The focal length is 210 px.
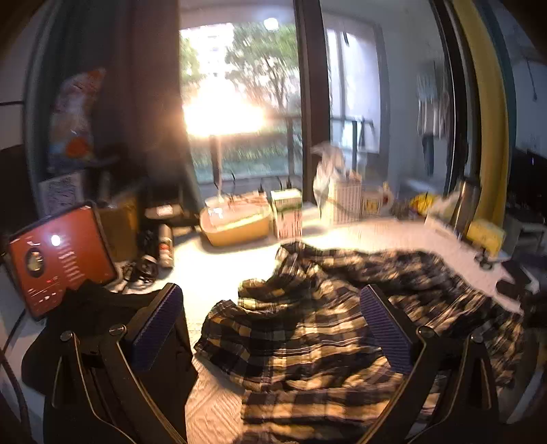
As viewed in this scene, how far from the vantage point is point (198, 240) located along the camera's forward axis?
0.501m

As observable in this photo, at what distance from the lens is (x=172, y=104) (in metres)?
0.382

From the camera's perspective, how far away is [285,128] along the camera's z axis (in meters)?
0.636

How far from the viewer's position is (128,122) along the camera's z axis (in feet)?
1.290

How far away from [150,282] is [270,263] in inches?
9.45

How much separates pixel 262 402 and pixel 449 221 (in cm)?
62.7

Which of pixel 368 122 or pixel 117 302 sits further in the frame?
pixel 368 122

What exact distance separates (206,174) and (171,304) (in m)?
0.525

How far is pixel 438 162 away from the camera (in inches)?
56.36

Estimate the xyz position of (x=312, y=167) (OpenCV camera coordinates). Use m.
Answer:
(0.125, -0.178, 0.611)

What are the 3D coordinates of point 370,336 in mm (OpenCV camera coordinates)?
(122, 137, 213)

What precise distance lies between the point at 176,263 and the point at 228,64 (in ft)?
2.008

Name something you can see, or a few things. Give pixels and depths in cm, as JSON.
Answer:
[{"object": "pants", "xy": [342, 324], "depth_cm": 23.8}, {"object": "dark garment", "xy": [103, 307], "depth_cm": 23.4}]

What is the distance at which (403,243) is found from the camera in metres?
0.432

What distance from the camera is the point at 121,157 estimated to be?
15.83 inches

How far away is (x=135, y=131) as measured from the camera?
15.54 inches

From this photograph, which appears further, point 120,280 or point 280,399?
point 120,280

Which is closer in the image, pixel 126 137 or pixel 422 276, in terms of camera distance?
pixel 422 276
